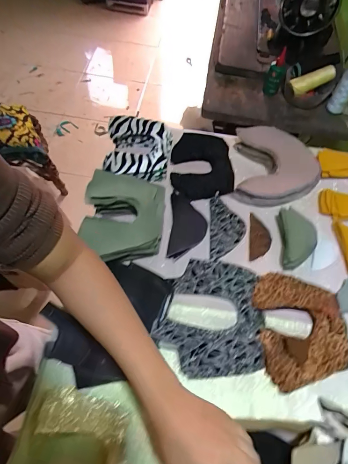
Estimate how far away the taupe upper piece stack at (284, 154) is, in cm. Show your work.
Edges: (237, 185), (316, 185)
True span: about 17.1 cm
Apparent span = 316 - 237 = 79 px
Focal length: about 320 px
Depth = focal length * true span / apparent span = 320 * 17.1 / 79 = 69.3 cm
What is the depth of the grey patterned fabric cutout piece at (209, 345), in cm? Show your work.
Edges: (207, 260), (207, 378)
True span: about 19.7 cm
Apparent span = 378 - 260 = 118 px
Depth = focal length * true span / apparent span = 320 * 19.7 / 118 = 53.4 cm
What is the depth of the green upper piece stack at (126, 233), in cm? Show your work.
Edges: (106, 171), (106, 261)
True span: about 17.0 cm
Apparent span = 261 - 171 = 90 px
Depth = focal length * true span / apparent span = 320 * 17.0 / 90 = 60.4 cm
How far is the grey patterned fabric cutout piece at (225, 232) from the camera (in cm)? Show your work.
Edges: (217, 196), (217, 259)
True span: about 12.5 cm
Apparent span = 259 - 196 = 63 px
Depth = focal length * true span / apparent span = 320 * 12.5 / 63 = 63.5 cm
